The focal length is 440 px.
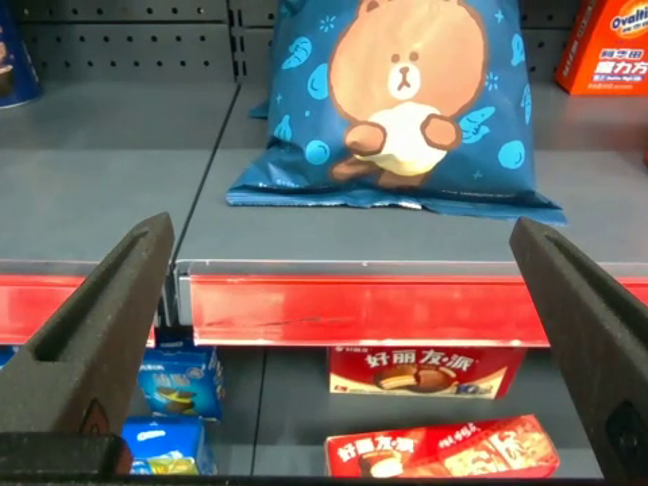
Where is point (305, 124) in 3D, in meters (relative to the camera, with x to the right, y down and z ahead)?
(-0.012, -0.076, 0.284)

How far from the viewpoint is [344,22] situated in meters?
0.270

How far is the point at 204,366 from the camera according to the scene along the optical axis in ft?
1.811

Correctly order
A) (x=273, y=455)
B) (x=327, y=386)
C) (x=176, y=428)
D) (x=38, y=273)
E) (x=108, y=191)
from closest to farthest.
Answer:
(x=38, y=273) → (x=108, y=191) → (x=176, y=428) → (x=273, y=455) → (x=327, y=386)

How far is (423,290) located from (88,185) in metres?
0.253

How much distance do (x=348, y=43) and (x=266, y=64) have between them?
0.234 metres

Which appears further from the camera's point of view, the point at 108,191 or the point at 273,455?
the point at 273,455

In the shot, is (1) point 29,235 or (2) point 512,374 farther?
(2) point 512,374

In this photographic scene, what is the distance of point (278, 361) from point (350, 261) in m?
0.490

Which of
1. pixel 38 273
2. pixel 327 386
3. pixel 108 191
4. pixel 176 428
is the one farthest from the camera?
pixel 327 386

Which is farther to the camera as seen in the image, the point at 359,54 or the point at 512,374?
the point at 512,374

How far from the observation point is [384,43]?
0.270 meters

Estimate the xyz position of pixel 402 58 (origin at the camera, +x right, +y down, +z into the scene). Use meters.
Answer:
(0.048, -0.113, 0.270)

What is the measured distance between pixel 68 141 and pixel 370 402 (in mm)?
524

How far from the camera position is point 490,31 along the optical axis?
261 mm

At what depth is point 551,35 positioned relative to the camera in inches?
18.77

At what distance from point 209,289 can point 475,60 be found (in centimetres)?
20.9

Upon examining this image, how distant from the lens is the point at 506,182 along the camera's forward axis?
0.286 metres

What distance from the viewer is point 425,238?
283 mm

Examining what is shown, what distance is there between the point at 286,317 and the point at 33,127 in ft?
1.036

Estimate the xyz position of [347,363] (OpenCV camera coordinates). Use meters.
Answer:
(0.034, 0.174, 0.635)

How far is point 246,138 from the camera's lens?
0.390 metres

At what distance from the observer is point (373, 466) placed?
480 millimetres
